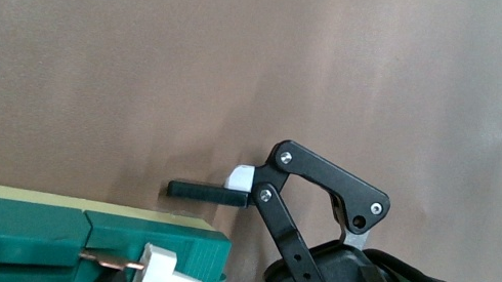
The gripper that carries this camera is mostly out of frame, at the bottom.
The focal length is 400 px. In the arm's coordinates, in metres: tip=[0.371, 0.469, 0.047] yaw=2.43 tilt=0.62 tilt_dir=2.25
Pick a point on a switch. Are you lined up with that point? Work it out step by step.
Switch: pixel (33, 256)
Where the gripper would land if it went straight down: (218, 252)
Gap right in the picture: about -0.072 m
Gap up in the picture: about 0.030 m
Picture right, in the arm's axes = (cos(yaw), sin(yaw)) = (cos(2.43), sin(2.43)) = (-0.757, 0.653)
Picture up, in the arm's axes = (-sin(yaw), cos(yaw)) = (-0.653, -0.757)
Move = gap right * picture right + gap up * picture up = -0.072 * (-0.757, 0.653) + 0.030 * (-0.653, -0.757) = (0.035, -0.070) m
New position = tip + move = (0.371, 0.469) + (0.035, -0.070) = (0.406, 0.399) m
Length of the move = sqrt(0.035^2 + (-0.070)^2) = 0.078 m
Lined up (within 0.02 m)? 0.078 >= 0.02, so no
